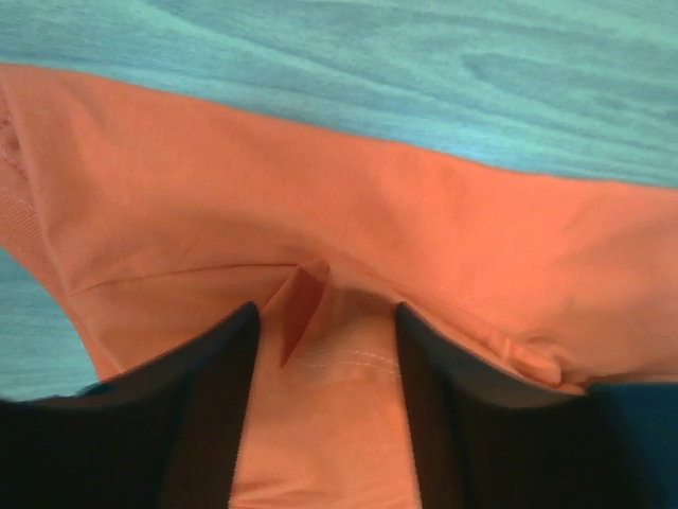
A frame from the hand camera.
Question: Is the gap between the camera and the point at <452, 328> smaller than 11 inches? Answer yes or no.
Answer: Yes.

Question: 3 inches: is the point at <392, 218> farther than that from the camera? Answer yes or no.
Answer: Yes.

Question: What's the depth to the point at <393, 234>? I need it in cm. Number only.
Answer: 18

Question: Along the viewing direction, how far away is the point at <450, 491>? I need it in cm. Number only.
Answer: 8

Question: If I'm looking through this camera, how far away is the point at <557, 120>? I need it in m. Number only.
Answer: 0.19

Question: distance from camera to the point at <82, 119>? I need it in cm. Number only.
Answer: 14

